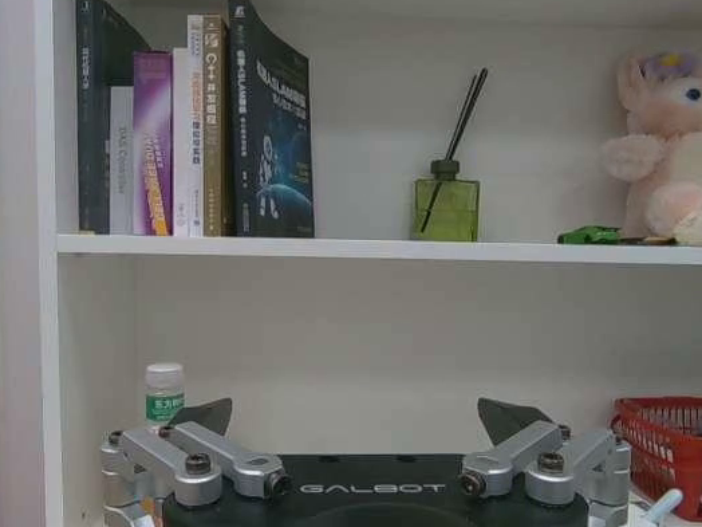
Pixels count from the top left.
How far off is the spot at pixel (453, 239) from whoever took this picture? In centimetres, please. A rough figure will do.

68

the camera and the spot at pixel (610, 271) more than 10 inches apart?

yes

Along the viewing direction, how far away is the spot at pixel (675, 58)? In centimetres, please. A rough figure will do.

74

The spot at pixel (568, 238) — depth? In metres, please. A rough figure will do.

0.63

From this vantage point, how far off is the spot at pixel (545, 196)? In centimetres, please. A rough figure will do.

80

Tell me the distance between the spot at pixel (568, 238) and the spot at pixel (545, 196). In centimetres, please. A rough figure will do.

18

